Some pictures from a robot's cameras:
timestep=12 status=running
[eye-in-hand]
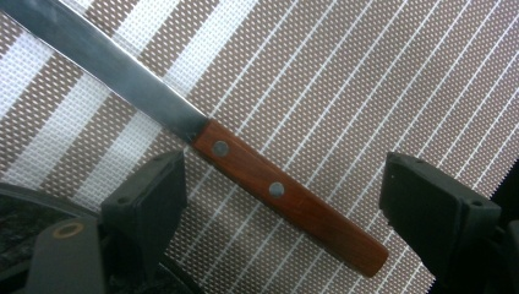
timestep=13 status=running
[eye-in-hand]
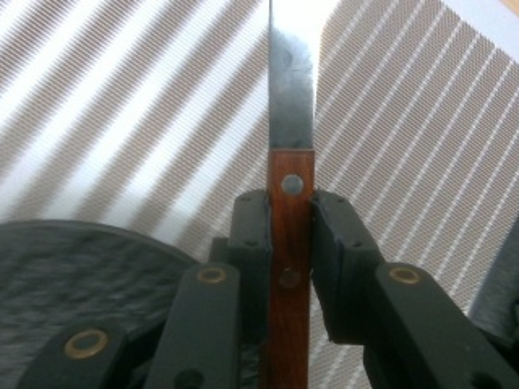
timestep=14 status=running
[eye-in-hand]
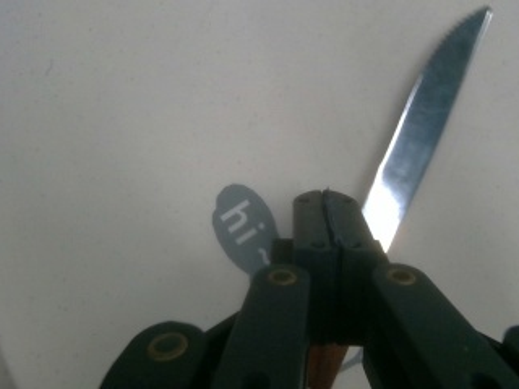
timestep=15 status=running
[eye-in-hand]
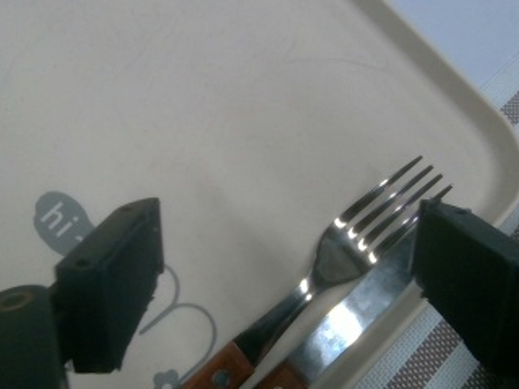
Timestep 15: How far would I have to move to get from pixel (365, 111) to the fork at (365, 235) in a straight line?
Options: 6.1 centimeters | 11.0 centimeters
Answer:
6.1 centimeters
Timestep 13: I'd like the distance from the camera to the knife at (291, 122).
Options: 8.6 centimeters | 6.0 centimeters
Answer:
8.6 centimeters
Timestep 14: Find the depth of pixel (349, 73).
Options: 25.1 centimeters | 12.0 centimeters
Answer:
12.0 centimeters
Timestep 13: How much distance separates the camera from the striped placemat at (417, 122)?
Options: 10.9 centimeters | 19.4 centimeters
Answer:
19.4 centimeters
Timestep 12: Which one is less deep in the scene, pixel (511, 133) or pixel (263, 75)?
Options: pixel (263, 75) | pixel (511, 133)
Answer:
pixel (263, 75)
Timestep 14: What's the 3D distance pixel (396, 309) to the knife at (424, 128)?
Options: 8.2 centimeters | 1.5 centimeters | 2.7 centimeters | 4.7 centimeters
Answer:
8.2 centimeters
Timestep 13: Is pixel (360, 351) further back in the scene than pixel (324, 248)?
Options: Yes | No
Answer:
Yes
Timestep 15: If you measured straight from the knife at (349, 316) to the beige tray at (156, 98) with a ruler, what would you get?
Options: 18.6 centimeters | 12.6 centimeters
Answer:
12.6 centimeters
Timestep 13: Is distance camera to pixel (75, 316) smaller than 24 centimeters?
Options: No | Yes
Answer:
Yes
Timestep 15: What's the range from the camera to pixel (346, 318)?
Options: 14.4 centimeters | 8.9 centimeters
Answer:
14.4 centimeters
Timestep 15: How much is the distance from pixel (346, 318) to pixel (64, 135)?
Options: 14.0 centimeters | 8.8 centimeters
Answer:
14.0 centimeters
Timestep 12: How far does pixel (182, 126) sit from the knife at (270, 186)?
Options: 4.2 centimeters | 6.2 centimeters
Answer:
4.2 centimeters
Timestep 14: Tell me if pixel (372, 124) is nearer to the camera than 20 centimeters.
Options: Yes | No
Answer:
Yes
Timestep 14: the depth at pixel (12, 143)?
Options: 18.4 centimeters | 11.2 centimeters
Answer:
11.2 centimeters
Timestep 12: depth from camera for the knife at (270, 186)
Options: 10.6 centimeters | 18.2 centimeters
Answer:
10.6 centimeters
